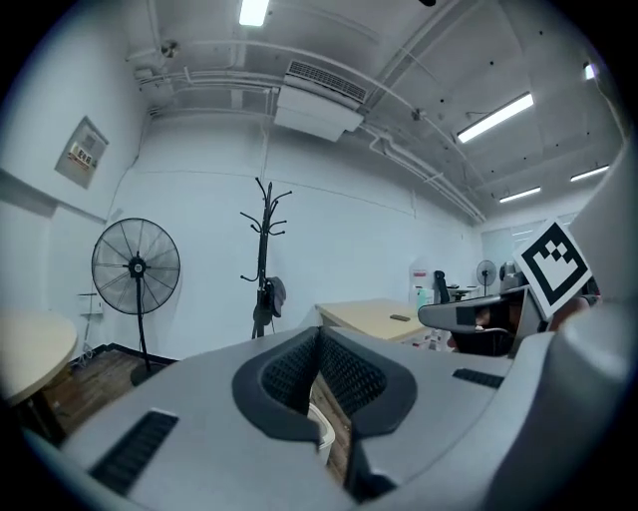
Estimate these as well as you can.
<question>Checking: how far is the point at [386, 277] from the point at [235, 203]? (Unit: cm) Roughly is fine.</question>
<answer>227 centimeters</answer>
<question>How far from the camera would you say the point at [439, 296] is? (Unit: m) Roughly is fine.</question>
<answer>That's 2.66 meters.</answer>
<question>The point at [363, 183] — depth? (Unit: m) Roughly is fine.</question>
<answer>That's 2.23 meters.</answer>
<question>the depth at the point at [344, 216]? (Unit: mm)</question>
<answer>2020 millimeters or so.</answer>
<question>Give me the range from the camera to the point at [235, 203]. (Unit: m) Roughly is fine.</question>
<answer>I'd say 1.54 meters.</answer>
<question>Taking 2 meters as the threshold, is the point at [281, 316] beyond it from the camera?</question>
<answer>nope</answer>
